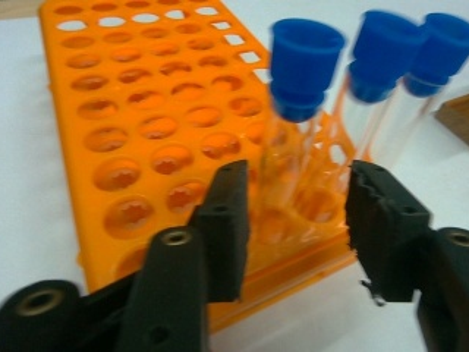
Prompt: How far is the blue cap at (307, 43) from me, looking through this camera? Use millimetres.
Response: about 67mm

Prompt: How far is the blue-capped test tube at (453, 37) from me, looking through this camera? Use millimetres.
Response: about 86mm

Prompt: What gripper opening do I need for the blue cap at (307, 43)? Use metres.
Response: about 0.014m

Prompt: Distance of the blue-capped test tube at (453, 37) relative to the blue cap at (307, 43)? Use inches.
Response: about 1.9in

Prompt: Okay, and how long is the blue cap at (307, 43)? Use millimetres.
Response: about 23mm

